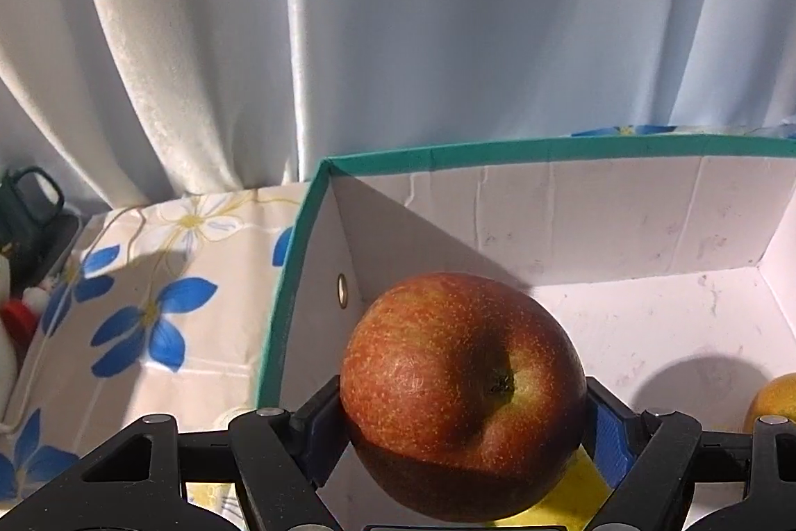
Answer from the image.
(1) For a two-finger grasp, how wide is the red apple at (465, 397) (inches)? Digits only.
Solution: 2.3
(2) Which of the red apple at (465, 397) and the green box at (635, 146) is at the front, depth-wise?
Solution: red apple
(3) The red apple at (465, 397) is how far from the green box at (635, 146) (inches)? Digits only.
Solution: 7.7
